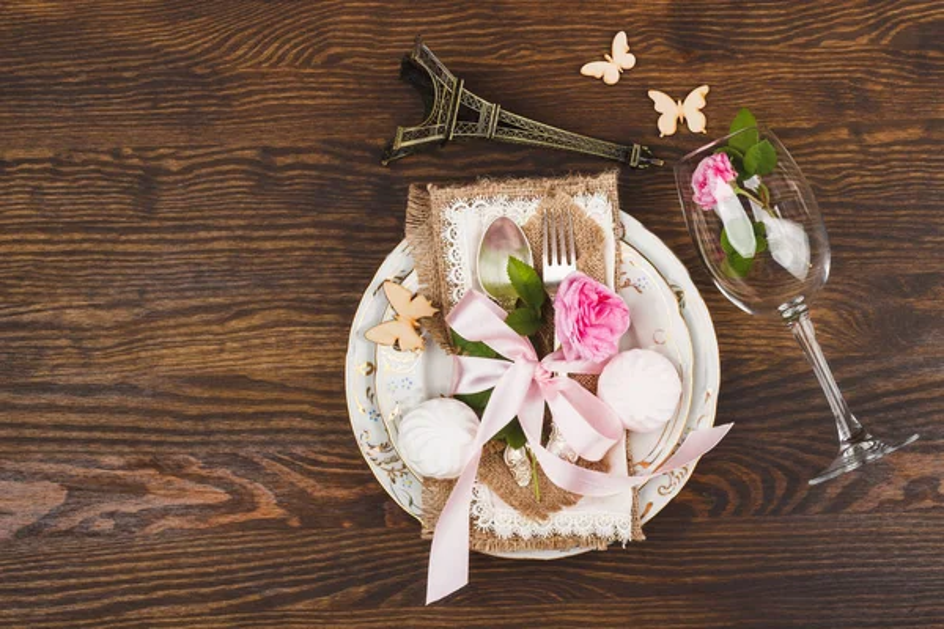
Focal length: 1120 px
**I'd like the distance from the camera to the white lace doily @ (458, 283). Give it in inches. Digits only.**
30.8

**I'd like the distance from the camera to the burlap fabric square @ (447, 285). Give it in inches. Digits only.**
30.8

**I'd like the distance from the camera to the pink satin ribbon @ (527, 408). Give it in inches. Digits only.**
29.9

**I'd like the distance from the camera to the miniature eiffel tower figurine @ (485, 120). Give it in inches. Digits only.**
31.9

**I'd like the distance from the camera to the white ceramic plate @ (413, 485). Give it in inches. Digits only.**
31.7

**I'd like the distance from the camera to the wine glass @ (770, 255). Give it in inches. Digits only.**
28.7

